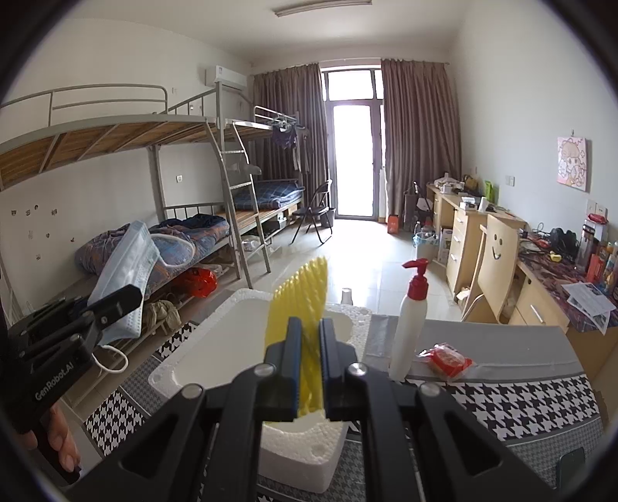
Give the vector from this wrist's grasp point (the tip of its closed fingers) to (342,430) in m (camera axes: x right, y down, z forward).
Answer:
(0.022, 0.080, 0.004)

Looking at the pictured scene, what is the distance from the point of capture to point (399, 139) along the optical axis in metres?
3.02

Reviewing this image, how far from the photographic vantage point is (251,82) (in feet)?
10.52

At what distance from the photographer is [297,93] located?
3.14m

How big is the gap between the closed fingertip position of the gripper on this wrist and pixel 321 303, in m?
0.01

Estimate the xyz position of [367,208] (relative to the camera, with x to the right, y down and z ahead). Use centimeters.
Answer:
(95.1, -89.5, 375.7)

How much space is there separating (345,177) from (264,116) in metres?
1.70

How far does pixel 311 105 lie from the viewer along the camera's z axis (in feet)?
10.40

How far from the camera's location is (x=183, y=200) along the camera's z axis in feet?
8.39

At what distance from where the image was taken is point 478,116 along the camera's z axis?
73.30 inches

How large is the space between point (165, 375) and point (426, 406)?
21.0cm

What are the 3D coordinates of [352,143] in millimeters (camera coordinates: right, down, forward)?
(675, -1907, 3399)

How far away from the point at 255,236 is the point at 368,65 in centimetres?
319.6

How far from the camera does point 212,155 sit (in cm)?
289.1

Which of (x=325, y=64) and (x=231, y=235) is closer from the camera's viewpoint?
(x=231, y=235)

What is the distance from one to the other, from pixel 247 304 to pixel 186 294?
174.5cm

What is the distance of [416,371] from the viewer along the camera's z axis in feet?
1.11

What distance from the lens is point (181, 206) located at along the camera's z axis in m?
2.15

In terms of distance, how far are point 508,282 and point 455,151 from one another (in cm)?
296.7

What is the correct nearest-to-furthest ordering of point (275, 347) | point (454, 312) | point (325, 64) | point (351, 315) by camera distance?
point (275, 347)
point (351, 315)
point (454, 312)
point (325, 64)

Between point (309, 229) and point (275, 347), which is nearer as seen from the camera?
point (275, 347)

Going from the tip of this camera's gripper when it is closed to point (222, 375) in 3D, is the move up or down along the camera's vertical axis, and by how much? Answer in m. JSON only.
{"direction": "down", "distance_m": 0.097}

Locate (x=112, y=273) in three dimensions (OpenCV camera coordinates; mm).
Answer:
(-141, 7, 126)

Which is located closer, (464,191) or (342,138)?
(464,191)

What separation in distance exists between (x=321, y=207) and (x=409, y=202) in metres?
1.21

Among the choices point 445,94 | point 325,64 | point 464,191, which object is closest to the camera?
point 464,191

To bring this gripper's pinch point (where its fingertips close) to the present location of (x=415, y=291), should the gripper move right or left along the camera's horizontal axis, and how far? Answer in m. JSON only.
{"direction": "right", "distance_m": 0.136}
